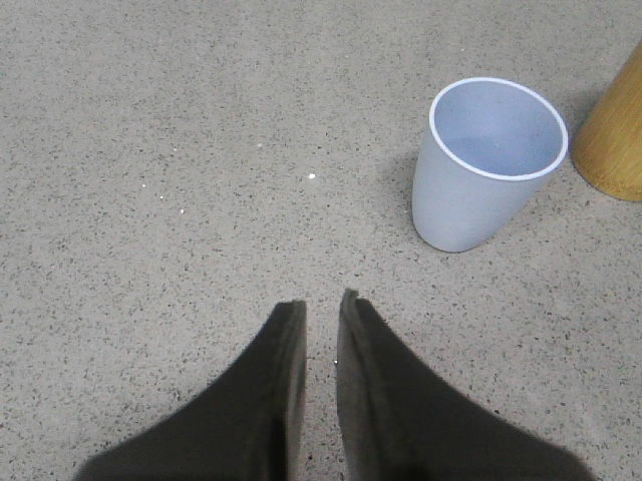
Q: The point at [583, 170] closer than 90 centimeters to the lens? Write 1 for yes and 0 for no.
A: 1
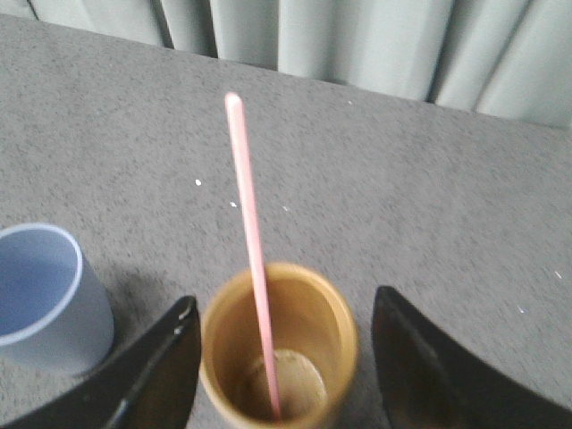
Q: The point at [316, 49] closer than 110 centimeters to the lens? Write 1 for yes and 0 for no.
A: 1
